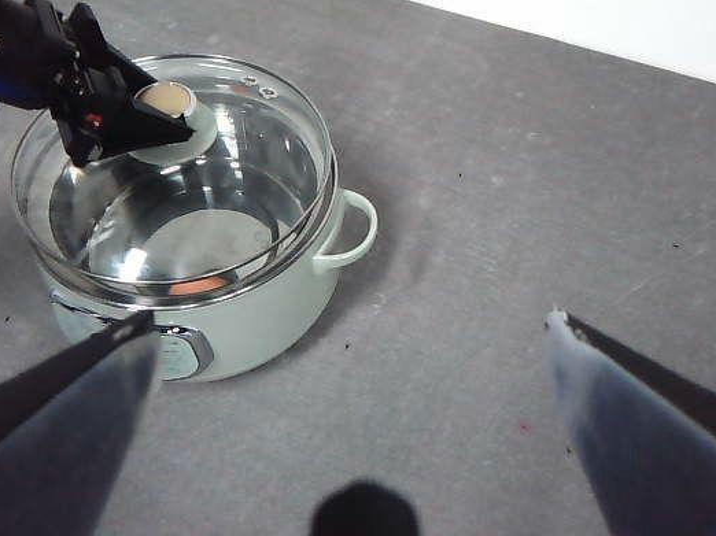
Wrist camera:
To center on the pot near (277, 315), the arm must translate left.
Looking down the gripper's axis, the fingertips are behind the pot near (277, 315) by 285 mm.
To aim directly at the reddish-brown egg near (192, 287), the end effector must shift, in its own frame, down.
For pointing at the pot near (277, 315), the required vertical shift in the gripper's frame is down.
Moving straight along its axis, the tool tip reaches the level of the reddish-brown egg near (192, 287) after 247 mm.
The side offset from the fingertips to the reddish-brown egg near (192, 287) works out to 107 mm left.
